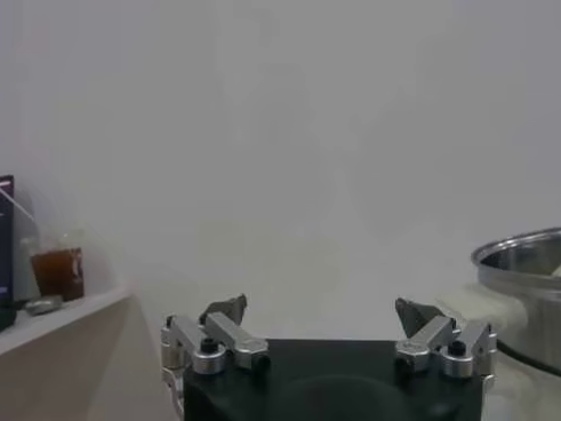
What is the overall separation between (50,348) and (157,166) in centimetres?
41.6

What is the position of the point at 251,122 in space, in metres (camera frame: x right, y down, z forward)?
(-0.050, -0.156, 0.682)

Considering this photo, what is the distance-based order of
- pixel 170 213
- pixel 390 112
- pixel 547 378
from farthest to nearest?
pixel 170 213 > pixel 390 112 > pixel 547 378

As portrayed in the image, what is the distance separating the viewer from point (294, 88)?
669 millimetres

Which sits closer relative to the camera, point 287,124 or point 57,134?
point 287,124

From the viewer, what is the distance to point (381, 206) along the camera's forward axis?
2.139ft

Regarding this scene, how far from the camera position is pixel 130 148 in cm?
72.0

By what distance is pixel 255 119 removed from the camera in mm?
681

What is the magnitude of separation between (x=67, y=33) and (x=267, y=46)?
1.249 feet

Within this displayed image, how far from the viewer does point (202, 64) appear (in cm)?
69.3

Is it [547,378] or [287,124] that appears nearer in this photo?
[547,378]

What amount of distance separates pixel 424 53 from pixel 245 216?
42.3 centimetres

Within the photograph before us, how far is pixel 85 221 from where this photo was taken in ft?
2.42

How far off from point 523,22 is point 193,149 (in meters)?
0.61

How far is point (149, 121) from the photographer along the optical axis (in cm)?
71.3

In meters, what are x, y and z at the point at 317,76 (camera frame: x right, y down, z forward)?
(0.065, -0.235, 0.662)

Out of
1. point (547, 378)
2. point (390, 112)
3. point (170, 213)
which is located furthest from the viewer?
point (170, 213)

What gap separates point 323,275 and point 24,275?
0.56 meters

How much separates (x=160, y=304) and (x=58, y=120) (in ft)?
1.30

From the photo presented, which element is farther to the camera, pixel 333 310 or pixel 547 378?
pixel 333 310

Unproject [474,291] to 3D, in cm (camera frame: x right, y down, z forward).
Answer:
(17.6, 7.3, 32.7)

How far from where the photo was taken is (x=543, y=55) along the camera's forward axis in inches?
23.83

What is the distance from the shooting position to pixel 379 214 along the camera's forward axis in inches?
25.70
